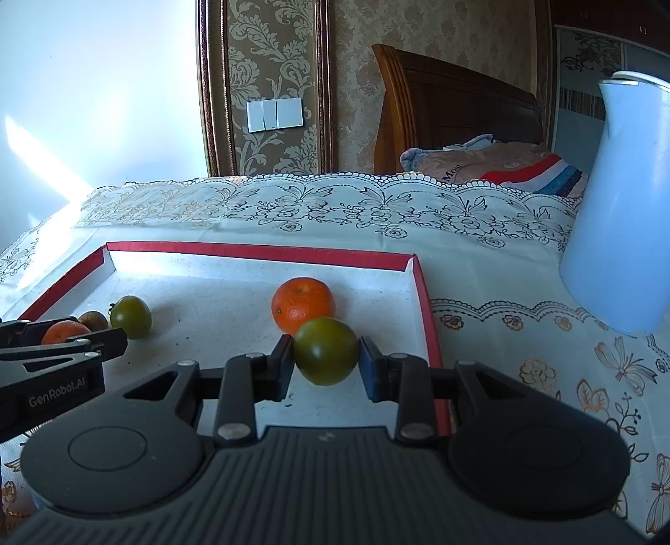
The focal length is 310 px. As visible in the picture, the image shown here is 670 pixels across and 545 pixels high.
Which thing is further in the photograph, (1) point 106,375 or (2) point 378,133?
(2) point 378,133

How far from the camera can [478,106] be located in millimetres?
1285

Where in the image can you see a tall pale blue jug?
[619, 209]

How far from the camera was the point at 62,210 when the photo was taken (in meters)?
0.51

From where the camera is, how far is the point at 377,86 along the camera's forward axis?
3.399ft

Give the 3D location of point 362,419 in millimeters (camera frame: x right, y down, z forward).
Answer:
(20, 85, 158)

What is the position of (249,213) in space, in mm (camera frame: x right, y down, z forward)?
(-105, -73, 417)

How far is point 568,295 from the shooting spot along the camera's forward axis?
0.24m

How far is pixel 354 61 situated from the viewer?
938 mm

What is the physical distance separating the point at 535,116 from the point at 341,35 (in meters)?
1.81

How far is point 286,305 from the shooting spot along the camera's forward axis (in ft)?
0.67

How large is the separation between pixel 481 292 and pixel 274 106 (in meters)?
0.79

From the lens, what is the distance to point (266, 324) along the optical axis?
8.87 inches

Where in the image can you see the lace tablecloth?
(335, 209)

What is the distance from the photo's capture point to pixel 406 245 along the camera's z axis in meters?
0.32

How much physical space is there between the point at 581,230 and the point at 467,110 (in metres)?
1.28

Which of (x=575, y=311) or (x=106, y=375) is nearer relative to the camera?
(x=106, y=375)

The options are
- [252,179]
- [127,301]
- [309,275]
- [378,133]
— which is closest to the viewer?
[127,301]

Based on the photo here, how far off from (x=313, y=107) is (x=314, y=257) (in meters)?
0.80

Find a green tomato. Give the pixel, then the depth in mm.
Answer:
(327, 350), 128 mm
